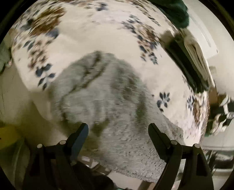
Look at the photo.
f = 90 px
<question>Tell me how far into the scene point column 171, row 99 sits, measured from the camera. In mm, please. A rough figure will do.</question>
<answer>264 millimeters</answer>
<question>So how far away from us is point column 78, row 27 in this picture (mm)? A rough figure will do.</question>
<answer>184 millimeters</answer>
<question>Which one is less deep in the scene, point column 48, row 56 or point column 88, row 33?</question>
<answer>point column 48, row 56</answer>
